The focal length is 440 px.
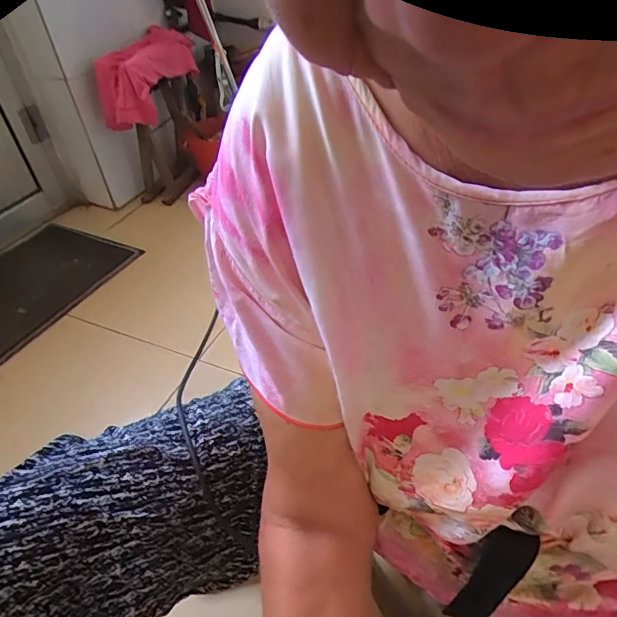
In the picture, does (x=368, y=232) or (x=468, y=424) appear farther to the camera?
(x=468, y=424)

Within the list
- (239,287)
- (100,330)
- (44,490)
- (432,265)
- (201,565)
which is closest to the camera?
(432,265)

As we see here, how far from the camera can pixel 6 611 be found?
0.320 metres

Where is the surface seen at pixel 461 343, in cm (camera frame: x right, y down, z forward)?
(8.0, 1.8, 22.8)

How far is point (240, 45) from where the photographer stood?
54.20 inches

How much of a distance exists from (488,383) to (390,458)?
8.9 cm

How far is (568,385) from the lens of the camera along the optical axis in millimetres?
202

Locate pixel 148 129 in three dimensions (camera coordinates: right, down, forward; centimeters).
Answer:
(-46.6, -52.3, 127.8)

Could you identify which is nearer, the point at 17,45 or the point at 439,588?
the point at 439,588

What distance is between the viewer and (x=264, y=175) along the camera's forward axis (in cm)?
21.3

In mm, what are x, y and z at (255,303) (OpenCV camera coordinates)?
(-31, -3, 258)

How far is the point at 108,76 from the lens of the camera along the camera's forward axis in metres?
1.112

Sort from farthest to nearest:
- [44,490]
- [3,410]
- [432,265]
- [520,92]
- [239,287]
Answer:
[3,410] > [44,490] > [239,287] > [432,265] > [520,92]

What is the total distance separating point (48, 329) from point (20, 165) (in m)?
0.448

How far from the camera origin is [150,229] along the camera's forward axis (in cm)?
138.0

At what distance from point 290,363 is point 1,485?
0.882 feet

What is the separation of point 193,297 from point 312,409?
52.18 inches

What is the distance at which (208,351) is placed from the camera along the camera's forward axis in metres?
0.992

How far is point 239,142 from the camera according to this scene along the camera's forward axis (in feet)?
0.735

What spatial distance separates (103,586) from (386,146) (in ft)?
1.266

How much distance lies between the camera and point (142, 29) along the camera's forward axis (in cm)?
118.1

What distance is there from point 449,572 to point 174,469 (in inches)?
9.71

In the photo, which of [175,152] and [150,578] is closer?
[150,578]
